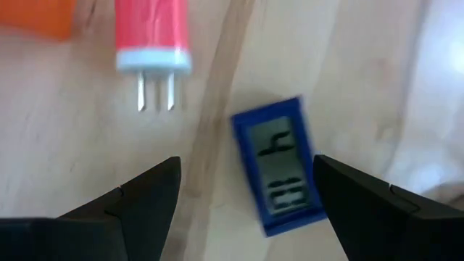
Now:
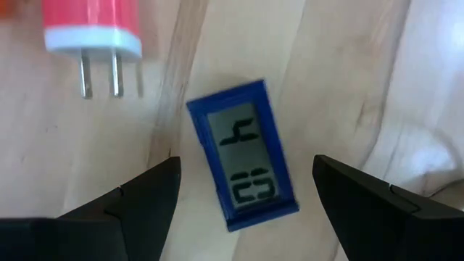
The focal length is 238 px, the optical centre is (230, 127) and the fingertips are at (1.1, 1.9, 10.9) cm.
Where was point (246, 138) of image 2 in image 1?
[282, 149]
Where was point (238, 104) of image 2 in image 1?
[276, 118]
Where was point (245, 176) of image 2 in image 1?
[280, 184]
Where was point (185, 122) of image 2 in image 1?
[224, 134]
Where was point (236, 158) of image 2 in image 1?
[272, 167]
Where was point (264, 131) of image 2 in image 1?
[298, 143]
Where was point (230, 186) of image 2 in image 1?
[267, 193]
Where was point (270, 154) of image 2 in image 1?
[303, 164]
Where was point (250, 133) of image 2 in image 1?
[286, 145]
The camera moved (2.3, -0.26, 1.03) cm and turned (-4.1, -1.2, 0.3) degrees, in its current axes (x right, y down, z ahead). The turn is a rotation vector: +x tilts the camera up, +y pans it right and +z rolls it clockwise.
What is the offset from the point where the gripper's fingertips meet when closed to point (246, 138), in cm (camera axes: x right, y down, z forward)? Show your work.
Same point in image 1: (282, 149)
Lens distortion: small
Corrected for the turn = (282, 149) rotated by (4.1, 1.2, -0.3) degrees = (287, 132)
Disparity in x = 287 - 246 = 41 px
Pixels from centre = 287 - 230 = 57 px
Depth = (focal length × move right - pixels from centre × move ahead) / disparity = (238 × 2.3 - 57 × 1.03) / 41 = (547.4 - 58.71) / 41 = 488.69 / 41 = 11.9 cm
Right of the camera = (x - centre x) × depth / focal length = (246 - 230) × 11.9 / 238 = 0.8 cm
Down from the camera = (y - centre y) × depth / focal length = (138 - 127) × 11.9 / 238 = 0.6 cm
From the fingertips = (right, down, depth) - fingertips = (0.8, 0.6, 11.9) - (1.1, 1.9, 10.9) = (-0.3, -1.3, 1.0) cm
Would the fingertips close on that exact spot? maybe
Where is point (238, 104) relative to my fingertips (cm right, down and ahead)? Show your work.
Same point in image 1: (276, 118)
Lens distortion: small
Corrected for the turn = (276, 118) rotated by (4.1, 1.2, -0.3) degrees = (281, 101)
Disparity in x = 281 - 238 = 43 px
Pixels from centre = 281 - 230 = 51 px
Depth = (focal length × move right - pixels from centre × move ahead) / disparity = (238 × 2.3 - 51 × 1.03) / 43 = (547.4 - 52.53) / 43 = 494.87 / 43 = 11.5 cm
Right of the camera = (x - centre x) × depth / focal length = (238 - 230) × 11.5 / 238 = 0.4 cm
Down from the camera = (y - centre y) × depth / focal length = (104 - 127) × 11.5 / 238 = -1.1 cm
From the fingertips = (right, down, depth) - fingertips = (0.4, -1.1, 11.5) - (1.1, 1.9, 10.9) = (-0.7, -3.0, 0.6) cm
Would the fingertips close on that exact spot? no
